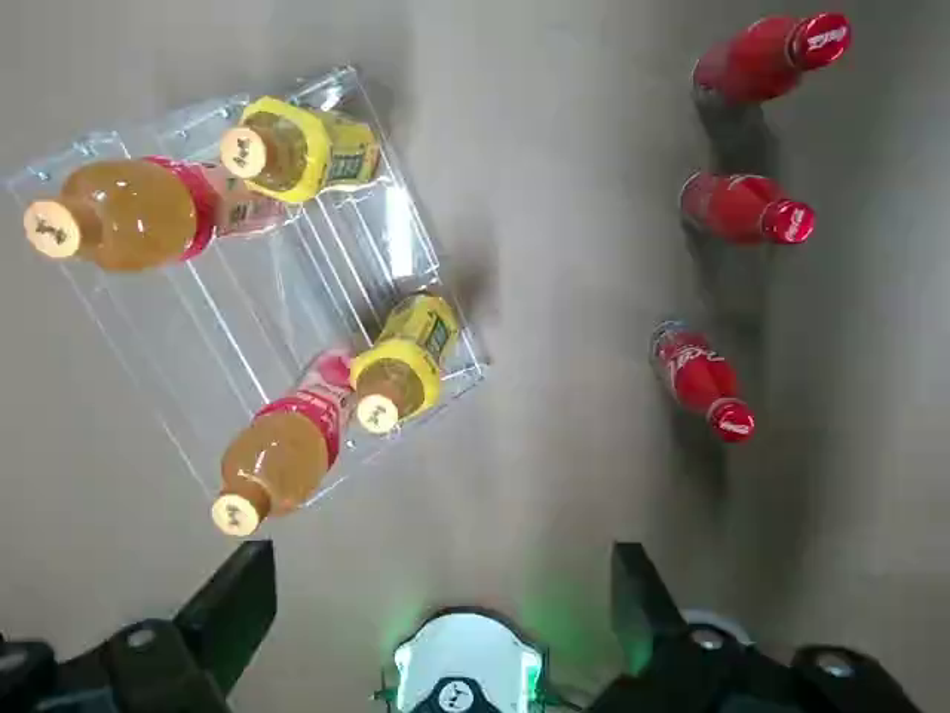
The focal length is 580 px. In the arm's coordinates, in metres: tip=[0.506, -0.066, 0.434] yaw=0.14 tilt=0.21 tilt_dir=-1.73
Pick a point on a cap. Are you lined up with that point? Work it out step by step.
Cap: pixel (823, 36)
Spot straight below the gripper: (504, 271)
Gap right in the image ≈ 0.185 m
Gap up in the image ≈ 0.168 m
Image right, in the arm's axes = (cos(yaw), sin(yaw)) = (cos(0.14), sin(0.14)) = (0.990, 0.140)
Image up, in the arm's axes = (-sin(yaw), cos(yaw)) = (-0.140, 0.990)
Move = gap right * image right + gap up * image up = 0.185 * (0.990, 0.140) + 0.168 * (-0.140, 0.990) = (0.160, 0.192) m
Target = tip + move = (0.506, -0.066) + (0.160, 0.192) = (0.666, 0.126) m
Length of the move = sqrt(0.160^2 + 0.192^2) = 0.250 m
Lined up (within 0.02 m)? 0.250 >= 0.02, so no
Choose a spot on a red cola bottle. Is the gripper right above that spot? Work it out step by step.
Red cola bottle: pixel (693, 372)
Spot straight below the gripper: (504, 271)
Gap right in the image ≈ 0.159 m
Gap up in the image ≈ -0.060 m
Image right, in the arm's axes = (cos(yaw), sin(yaw)) = (cos(0.14), sin(0.14)) = (0.990, 0.140)
Image up, in the arm's axes = (-sin(yaw), cos(yaw)) = (-0.140, 0.990)
Move = gap right * image right + gap up * image up = 0.159 * (0.990, 0.140) + (-0.060) * (-0.140, 0.990) = (0.166, -0.037) m
Target = tip + move = (0.506, -0.066) + (0.166, -0.037) = (0.672, -0.103) m
Length of the move = sqrt(0.166^2 + (-0.037)^2) = 0.170 m
Lined up (within 0.02 m)? 0.170 >= 0.02, so no
